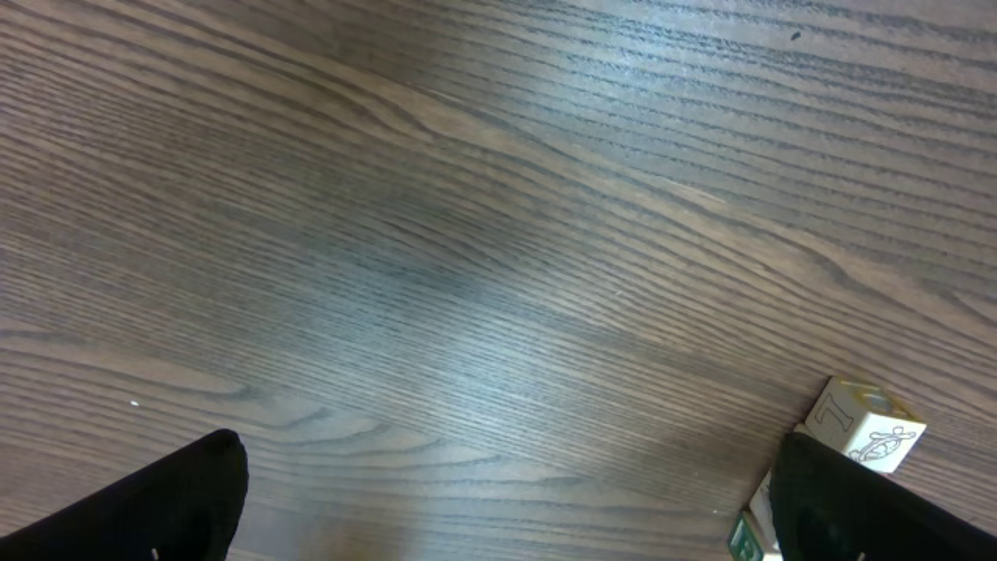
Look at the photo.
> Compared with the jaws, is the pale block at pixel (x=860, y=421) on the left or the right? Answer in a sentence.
In this image, the pale block at pixel (x=860, y=421) sits on the gripper's right.
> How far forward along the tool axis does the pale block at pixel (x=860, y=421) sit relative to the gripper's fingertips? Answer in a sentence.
In the pointing direction, the distance still to close between the jaws and the pale block at pixel (x=860, y=421) is 11 centimetres.
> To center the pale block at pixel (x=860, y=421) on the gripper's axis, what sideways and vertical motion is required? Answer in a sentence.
It's 16 centimetres right and 9 centimetres down in the gripper's frame.
